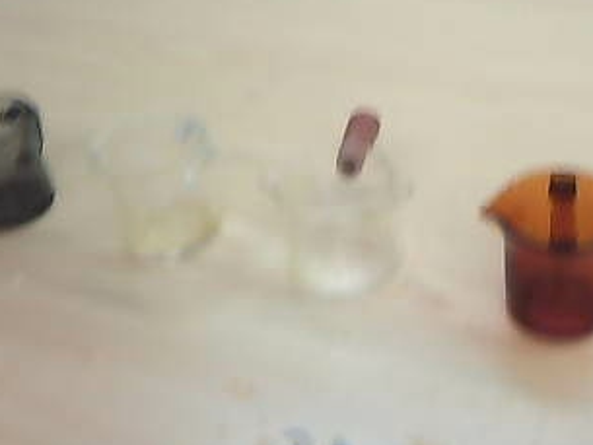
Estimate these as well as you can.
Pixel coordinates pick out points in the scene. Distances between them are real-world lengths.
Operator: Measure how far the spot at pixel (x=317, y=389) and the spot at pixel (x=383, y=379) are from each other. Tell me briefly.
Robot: I get 3.0 centimetres.
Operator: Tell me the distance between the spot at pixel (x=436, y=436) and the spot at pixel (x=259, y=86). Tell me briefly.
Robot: Around 31.6 centimetres.
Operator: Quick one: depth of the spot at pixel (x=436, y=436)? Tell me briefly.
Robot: Roughly 37.7 centimetres from the viewpoint.
